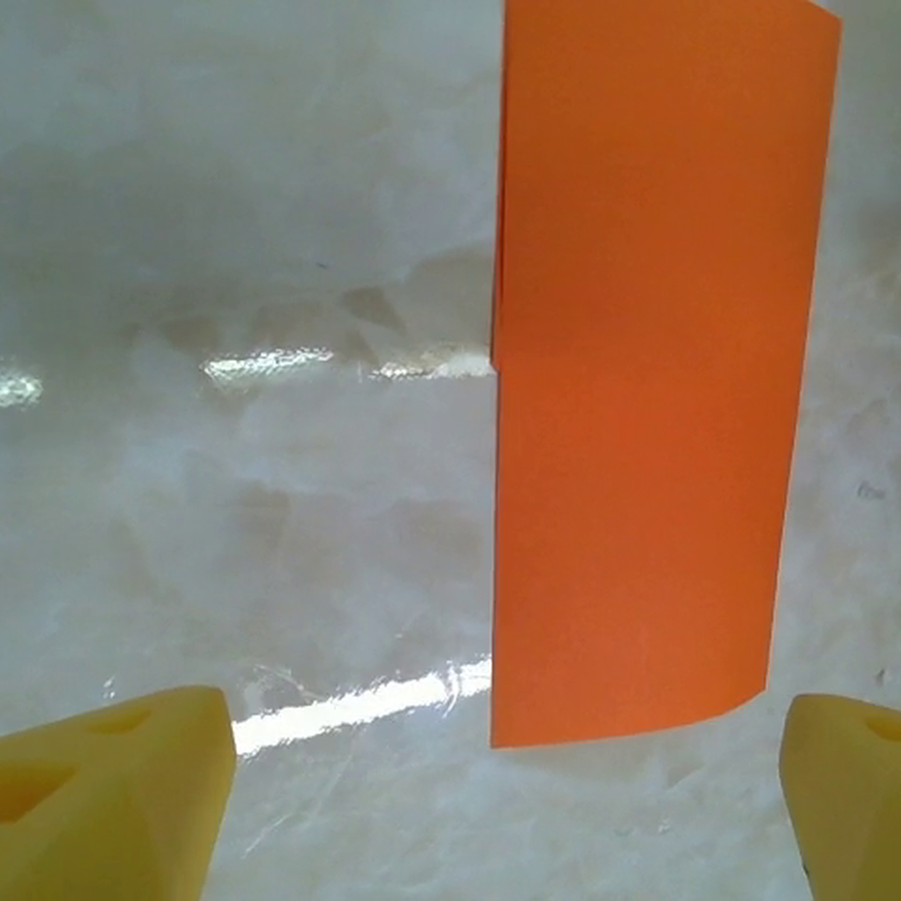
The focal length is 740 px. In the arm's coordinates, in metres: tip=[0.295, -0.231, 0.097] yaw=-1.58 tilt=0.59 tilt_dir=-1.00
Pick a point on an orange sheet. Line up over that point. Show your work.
Orange sheet: pixel (667, 122)
Spot straight below the gripper: (325, 562)
Offset right in the image ≈ 0.090 m
Offset up in the image ≈ 0.105 m
Image right, in the arm's axes = (cos(yaw), sin(yaw)) = (cos(-1.58), sin(-1.58)) = (-0.009, -1.000)
Image up, in the arm's axes = (-sin(yaw), cos(yaw)) = (1.000, -0.009)
Move = offset right · image right + offset up · image up = 0.090 · (-0.009, -1.000) + 0.105 · (1.000, -0.009) = (0.104, -0.091) m
Target = tip + move = (0.295, -0.231) + (0.104, -0.091) = (0.399, -0.322) m
Distance to move = √(0.104² + (-0.091)²) = 0.138 m
Already lined up (within 0.02 m)? 0.138 ≥ 0.02, so no
